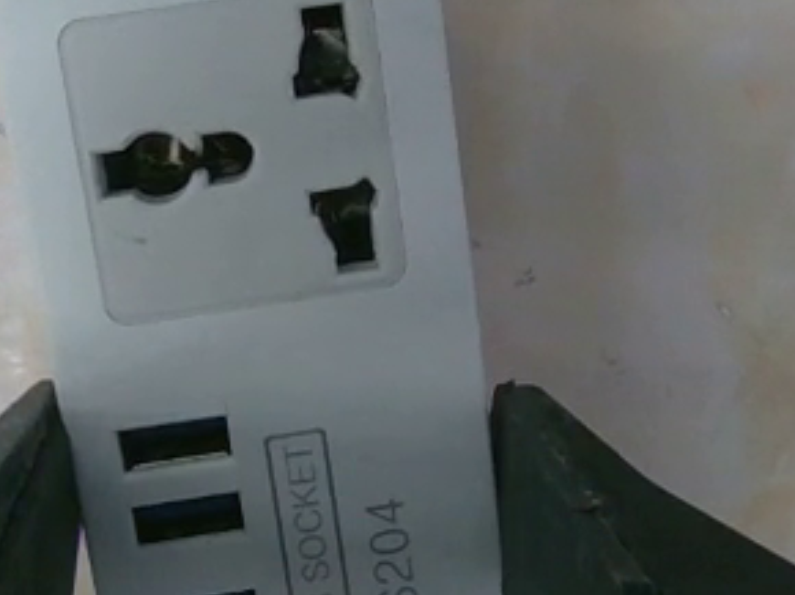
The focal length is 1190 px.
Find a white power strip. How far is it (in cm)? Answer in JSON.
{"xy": [217, 20], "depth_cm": 12.7}
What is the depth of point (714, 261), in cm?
16.7
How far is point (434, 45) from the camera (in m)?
0.129
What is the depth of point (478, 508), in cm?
13.9
